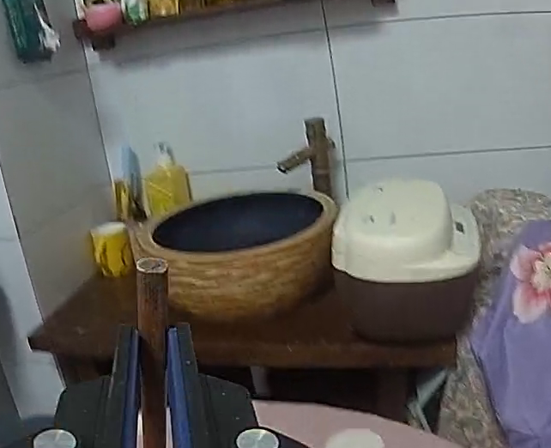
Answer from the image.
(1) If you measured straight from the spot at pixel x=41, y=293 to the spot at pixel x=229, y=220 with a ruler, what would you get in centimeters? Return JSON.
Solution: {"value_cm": 42.9}
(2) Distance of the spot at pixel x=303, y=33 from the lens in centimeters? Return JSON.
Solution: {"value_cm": 110.6}
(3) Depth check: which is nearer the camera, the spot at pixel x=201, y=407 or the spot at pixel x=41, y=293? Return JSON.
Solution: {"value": "spot at pixel x=201, y=407"}
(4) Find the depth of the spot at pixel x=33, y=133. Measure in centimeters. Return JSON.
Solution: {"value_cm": 99.8}
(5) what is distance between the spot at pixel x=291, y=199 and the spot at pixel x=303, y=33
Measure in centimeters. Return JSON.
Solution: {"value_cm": 36.2}
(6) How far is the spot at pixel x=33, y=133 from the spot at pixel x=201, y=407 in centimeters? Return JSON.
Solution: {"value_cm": 105.0}
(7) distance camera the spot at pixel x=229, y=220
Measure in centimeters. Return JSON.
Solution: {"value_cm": 113.7}
